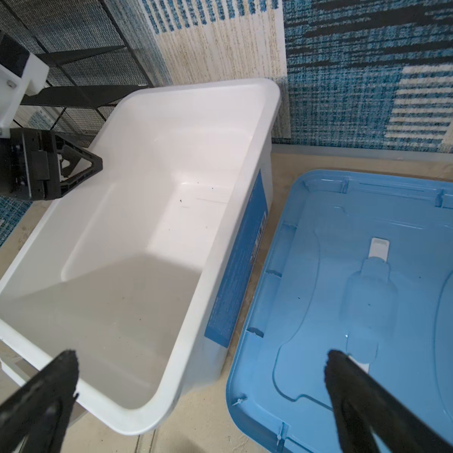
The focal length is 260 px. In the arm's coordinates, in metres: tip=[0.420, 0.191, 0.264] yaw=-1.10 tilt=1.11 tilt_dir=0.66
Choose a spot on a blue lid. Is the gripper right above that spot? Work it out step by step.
Blue lid: pixel (428, 313)
Going straight down, the gripper lands at: (274, 398)
Gap right in the picture ≈ 0.170 m
Gap up in the picture ≈ 0.066 m
Picture right, in the arm's axes = (cos(yaw), sin(yaw)) = (cos(-1.10), sin(-1.10)) = (0.454, -0.891)
Picture up, in the arm's axes = (-sin(yaw), cos(yaw)) = (0.891, 0.454)
Move = gap right · picture right + gap up · picture up = 0.170 · (0.454, -0.891) + 0.066 · (0.891, 0.454) = (0.136, -0.122) m
Target = tip + move = (0.420, 0.191) + (0.136, -0.122) = (0.556, 0.069) m
Distance to move = √(0.136² + (-0.122)²) = 0.183 m
Lined up (within 0.02 m)? 0.183 ≥ 0.02, so no
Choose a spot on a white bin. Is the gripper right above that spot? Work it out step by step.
White bin: pixel (144, 225)
Going straight down, the gripper lands at: (274, 398)
Gap right in the picture ≈ -0.173 m
Gap up in the picture ≈ 0.231 m
Picture right, in the arm's axes = (cos(yaw), sin(yaw)) = (cos(-1.10), sin(-1.10)) = (0.454, -0.891)
Picture up, in the arm's axes = (-sin(yaw), cos(yaw)) = (0.891, 0.454)
Move = gap right · picture right + gap up · picture up = -0.173 · (0.454, -0.891) + 0.231 · (0.891, 0.454) = (0.127, 0.259) m
Target = tip + move = (0.420, 0.191) + (0.127, 0.259) = (0.547, 0.450) m
Distance to move = √(0.127² + 0.259²) = 0.288 m
Lined up (within 0.02 m)? 0.288 ≥ 0.02, so no
